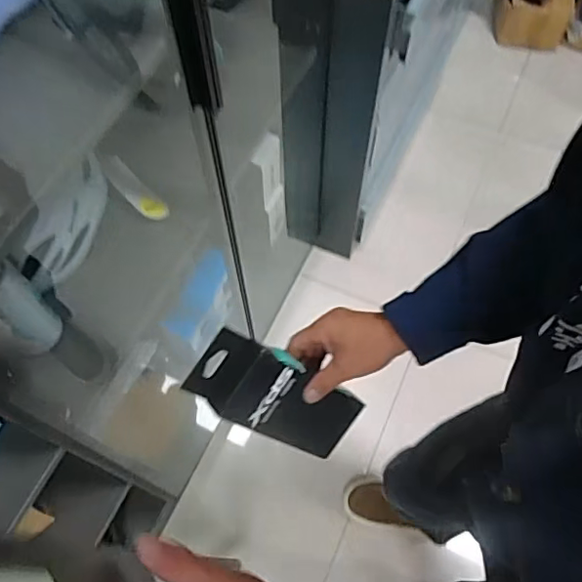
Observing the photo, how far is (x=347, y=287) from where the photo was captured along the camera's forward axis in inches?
61.01

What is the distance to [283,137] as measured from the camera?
123.5cm

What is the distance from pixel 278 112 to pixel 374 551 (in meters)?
1.012

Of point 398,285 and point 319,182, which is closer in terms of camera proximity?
point 319,182

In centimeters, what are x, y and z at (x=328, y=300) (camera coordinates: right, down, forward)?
(10.5, 2.6, 153.5)

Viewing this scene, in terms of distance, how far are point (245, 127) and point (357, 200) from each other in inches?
15.10

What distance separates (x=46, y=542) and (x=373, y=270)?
41.50 inches

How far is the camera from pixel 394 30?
3.135 ft

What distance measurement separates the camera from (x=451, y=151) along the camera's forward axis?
1758 mm

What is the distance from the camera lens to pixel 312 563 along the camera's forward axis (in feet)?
4.078

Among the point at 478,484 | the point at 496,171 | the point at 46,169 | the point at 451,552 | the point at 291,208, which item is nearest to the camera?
the point at 478,484

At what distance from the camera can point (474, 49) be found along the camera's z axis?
1871 millimetres

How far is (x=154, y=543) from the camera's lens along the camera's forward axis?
38.5 cm

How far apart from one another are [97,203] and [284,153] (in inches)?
23.37

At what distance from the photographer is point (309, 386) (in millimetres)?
631

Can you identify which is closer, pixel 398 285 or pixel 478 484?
pixel 478 484

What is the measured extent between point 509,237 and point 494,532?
11.48 inches

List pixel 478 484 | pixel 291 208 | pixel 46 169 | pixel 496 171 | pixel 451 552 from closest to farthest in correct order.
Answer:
pixel 478 484
pixel 46 169
pixel 451 552
pixel 291 208
pixel 496 171

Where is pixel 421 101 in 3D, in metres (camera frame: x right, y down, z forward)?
(0.453, -0.660, 1.907)

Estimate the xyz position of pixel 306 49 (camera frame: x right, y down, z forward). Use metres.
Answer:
(0.028, -0.440, 0.998)

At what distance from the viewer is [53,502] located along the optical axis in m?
0.903

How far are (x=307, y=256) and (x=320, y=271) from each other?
63 mm

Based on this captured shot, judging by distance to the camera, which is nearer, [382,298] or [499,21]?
[382,298]
